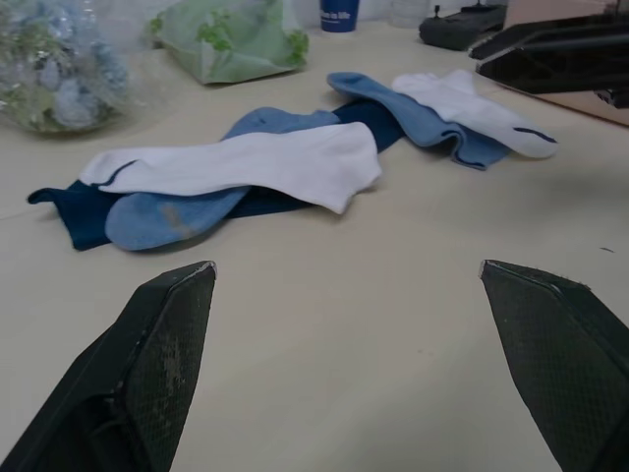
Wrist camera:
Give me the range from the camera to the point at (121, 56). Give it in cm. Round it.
34 cm.
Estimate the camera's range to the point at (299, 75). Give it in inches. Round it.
19 in.
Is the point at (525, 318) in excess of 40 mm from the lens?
Yes.
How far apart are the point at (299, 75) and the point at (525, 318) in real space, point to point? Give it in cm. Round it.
47 cm.
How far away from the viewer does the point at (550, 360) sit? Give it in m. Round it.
0.07 m.
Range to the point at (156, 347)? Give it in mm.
65 mm.
